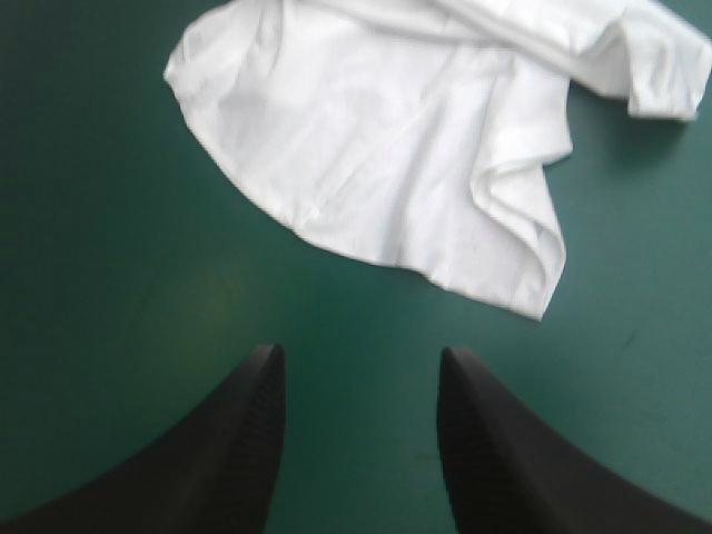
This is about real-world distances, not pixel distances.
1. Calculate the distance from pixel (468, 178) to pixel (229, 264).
My estimate is 7.3 inches.
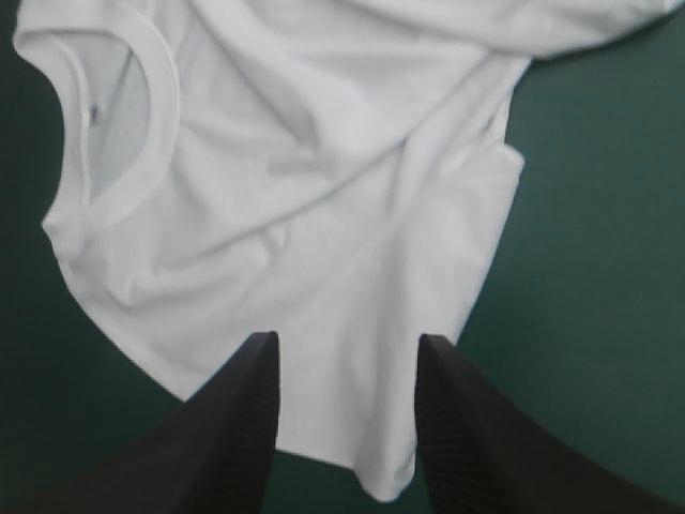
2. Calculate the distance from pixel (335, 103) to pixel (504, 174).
My estimate is 4.4 inches.
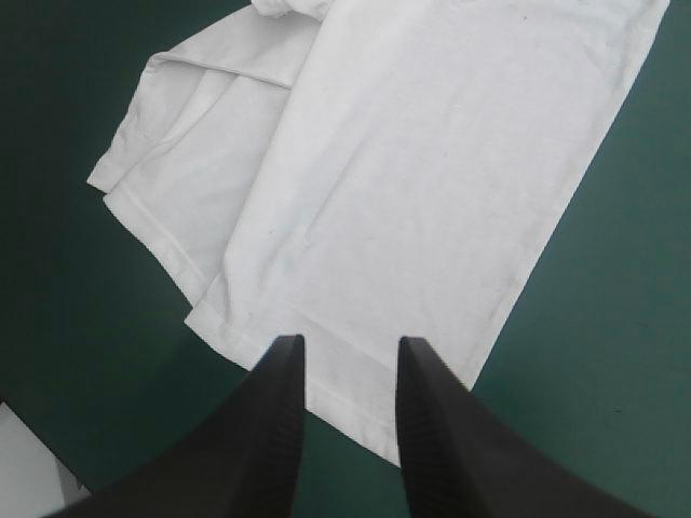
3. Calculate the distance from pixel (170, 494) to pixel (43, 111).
My estimate is 21.8 inches.
